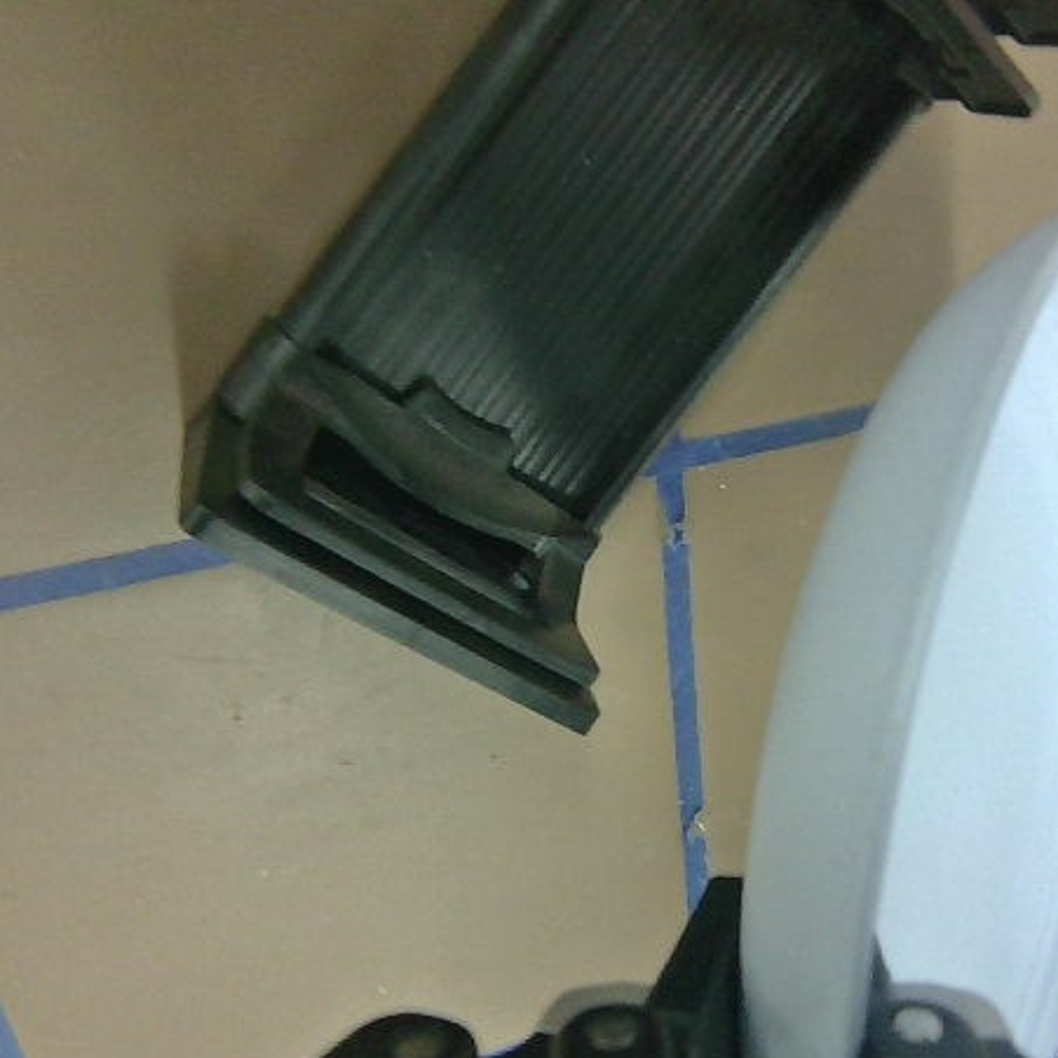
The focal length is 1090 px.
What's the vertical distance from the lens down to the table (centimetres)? 33.9 centimetres
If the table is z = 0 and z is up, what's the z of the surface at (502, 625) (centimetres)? 8.0 centimetres
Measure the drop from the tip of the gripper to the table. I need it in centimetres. 22.9 centimetres
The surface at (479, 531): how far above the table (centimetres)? 4.6 centimetres
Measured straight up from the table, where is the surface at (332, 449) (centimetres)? 4.2 centimetres
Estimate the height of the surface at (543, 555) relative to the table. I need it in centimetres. 4.7 centimetres
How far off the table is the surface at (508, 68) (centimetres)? 3.2 centimetres
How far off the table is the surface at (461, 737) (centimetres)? 0.0 centimetres
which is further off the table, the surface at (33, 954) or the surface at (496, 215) the surface at (496, 215)
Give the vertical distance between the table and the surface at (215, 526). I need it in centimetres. 8.1 centimetres
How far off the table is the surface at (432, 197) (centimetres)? 3.1 centimetres
